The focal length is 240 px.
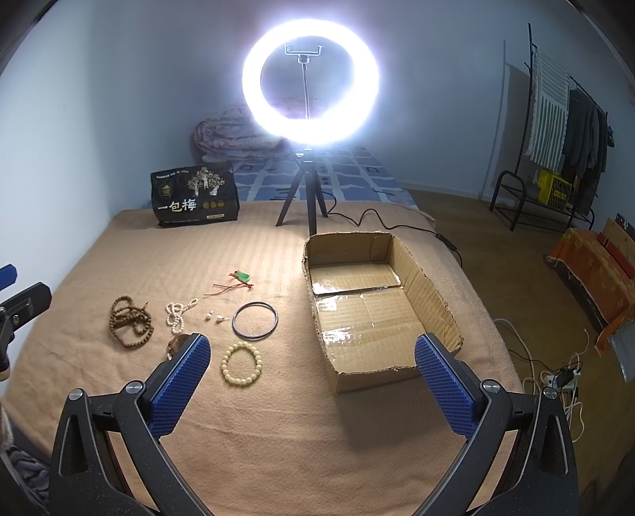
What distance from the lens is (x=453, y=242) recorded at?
117.2cm

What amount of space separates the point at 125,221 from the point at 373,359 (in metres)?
0.783

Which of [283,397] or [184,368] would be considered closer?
[184,368]

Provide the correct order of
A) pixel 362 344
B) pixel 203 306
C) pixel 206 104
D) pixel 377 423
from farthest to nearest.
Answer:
pixel 206 104, pixel 203 306, pixel 362 344, pixel 377 423

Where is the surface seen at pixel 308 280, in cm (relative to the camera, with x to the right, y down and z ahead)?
(-0.6, 2.2, 33.6)

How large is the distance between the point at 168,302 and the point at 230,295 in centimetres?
11.7

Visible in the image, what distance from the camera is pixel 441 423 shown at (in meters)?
0.220

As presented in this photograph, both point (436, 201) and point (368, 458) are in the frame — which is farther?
point (436, 201)

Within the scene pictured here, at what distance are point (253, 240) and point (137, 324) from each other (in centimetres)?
30.3

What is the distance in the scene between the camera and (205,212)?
57.2 cm

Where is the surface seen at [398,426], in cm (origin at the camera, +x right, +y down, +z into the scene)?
(10.0, 18.9, 22.6)

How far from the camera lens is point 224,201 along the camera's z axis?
570mm

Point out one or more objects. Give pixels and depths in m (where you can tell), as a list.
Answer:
- clothes rack [530,81]
- open cardboard box [377,302]: 0.379 m
- cream bracelet [242,363]

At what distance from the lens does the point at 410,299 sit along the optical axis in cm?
37.3

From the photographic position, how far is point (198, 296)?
1.268 feet

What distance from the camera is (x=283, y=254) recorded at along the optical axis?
0.488 meters

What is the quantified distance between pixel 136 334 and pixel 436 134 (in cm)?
199.5

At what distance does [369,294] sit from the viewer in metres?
0.392
